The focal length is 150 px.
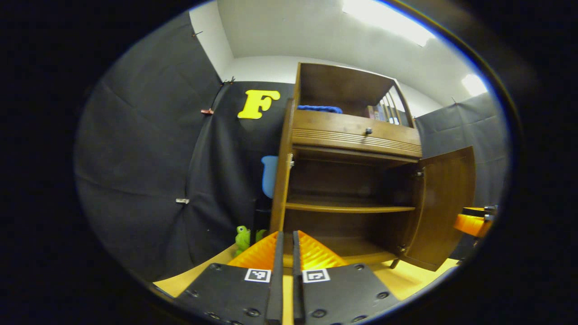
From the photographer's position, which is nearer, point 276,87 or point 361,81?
point 361,81

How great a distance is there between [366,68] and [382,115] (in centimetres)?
181.6

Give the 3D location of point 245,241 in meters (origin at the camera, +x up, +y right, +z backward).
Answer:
(-0.364, -0.174, -0.499)

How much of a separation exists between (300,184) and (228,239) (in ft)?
2.275

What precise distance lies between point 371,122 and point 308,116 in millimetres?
259

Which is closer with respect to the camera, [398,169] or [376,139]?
[376,139]

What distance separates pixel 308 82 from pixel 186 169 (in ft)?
3.344

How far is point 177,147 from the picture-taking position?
0.664 m

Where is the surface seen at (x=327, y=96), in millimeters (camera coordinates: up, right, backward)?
(559, 291, -919)

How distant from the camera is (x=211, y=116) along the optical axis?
0.951m

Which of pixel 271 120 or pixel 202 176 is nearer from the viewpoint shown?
pixel 202 176

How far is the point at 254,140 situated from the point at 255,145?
39 mm

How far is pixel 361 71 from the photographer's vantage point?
61.3 cm

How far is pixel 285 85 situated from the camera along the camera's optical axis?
3.613ft

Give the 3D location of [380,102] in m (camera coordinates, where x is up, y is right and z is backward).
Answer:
(0.515, 0.684, -0.809)

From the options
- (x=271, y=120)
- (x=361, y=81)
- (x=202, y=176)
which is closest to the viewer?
(x=361, y=81)

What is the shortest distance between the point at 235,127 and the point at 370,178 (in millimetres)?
983

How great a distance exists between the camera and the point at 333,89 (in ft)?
2.746

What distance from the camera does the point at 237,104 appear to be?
1023mm

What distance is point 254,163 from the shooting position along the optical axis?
94.6cm

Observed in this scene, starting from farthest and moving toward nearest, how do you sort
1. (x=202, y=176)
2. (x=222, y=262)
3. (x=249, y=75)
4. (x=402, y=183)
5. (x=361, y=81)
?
(x=249, y=75), (x=202, y=176), (x=361, y=81), (x=402, y=183), (x=222, y=262)

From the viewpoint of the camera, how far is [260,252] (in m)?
0.086

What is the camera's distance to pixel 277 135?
986 mm
